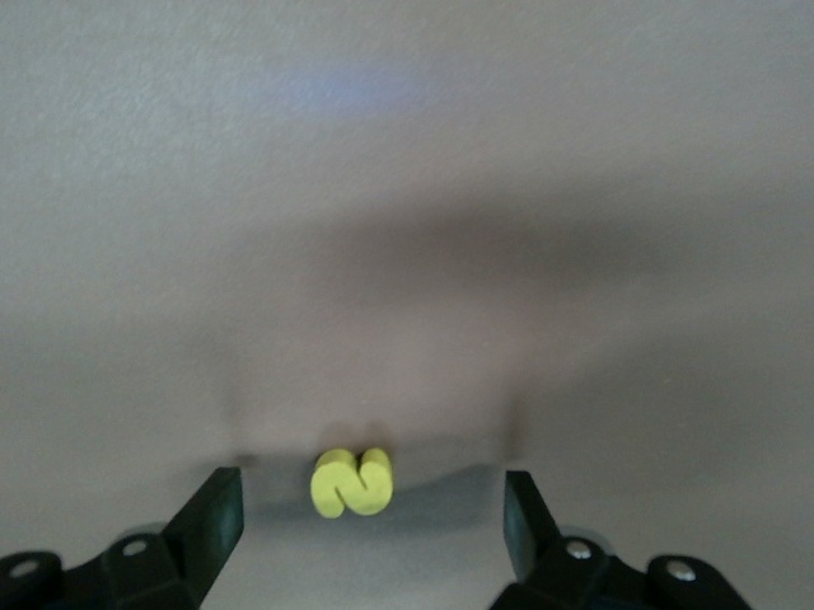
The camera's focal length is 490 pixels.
range to the yellow letter:
15 centimetres
